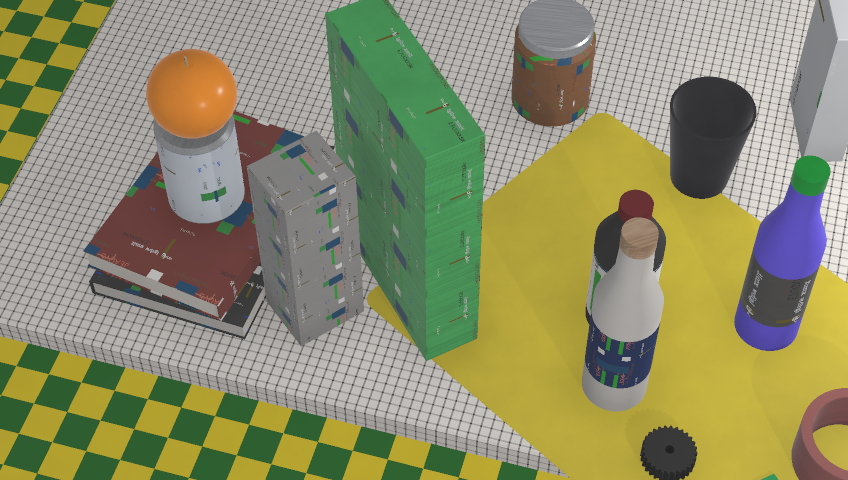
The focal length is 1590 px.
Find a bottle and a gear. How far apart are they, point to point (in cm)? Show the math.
Bottle: pixel (624, 322), depth ~ 133.7 cm
Gear: pixel (668, 453), depth ~ 140.4 cm
Difference across the image ~ 12.8 cm
Depth difference = 140.4 - 133.7 = 6.7 cm
Total distance = sqrt(difference across the image**2 + depth difference**2) = sqrt(12.8**2 + 6.7**2) = 14.4 cm
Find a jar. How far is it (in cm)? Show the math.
Position in the image: (553, 62)
Opposite edges: (513, 60), (592, 65)
Size in pixels = sqrt((592 - 513)**2 + (65 - 60)**2) = 79 px
Real size ~ 7.9 cm
Depth = focal length * real size / size in pixels = 1590 * 7.9 / 79 = 159.0 cm
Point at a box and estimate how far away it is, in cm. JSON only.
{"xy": [409, 173], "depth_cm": 129.9}
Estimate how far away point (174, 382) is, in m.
2.424
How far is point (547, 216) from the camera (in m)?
1.585
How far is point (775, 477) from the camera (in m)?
1.404
